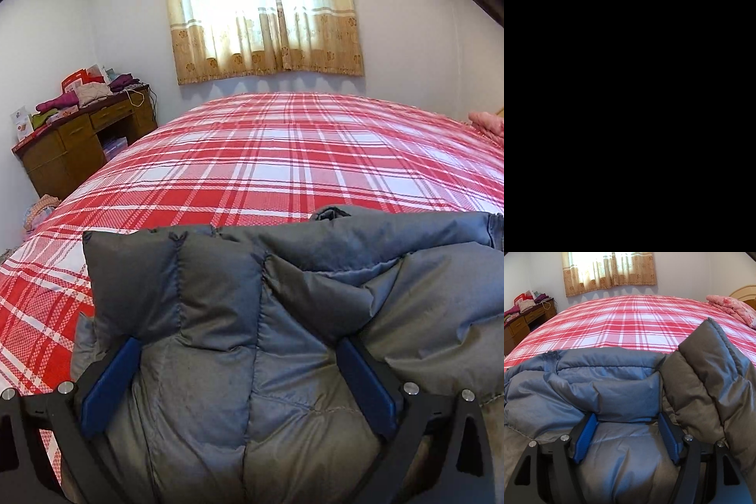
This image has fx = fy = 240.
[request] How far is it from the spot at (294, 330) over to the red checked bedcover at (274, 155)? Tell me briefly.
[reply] Best guess: 25.7 centimetres.
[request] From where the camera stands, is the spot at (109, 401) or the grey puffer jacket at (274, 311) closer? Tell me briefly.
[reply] The spot at (109, 401) is nearer the lens.
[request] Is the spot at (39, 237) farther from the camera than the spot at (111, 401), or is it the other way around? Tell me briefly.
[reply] Farther: the spot at (39, 237)
